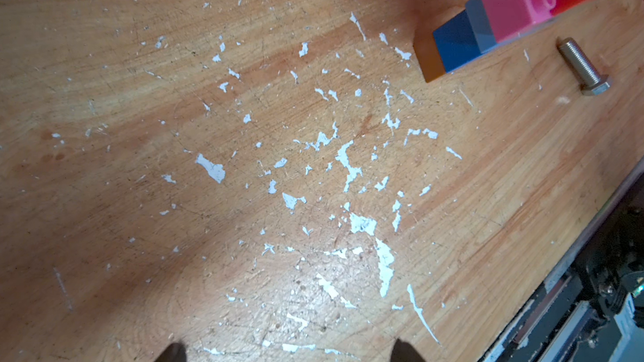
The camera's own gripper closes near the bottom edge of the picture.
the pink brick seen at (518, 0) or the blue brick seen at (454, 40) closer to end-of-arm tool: The pink brick.
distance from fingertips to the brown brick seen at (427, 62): 0.24 metres.
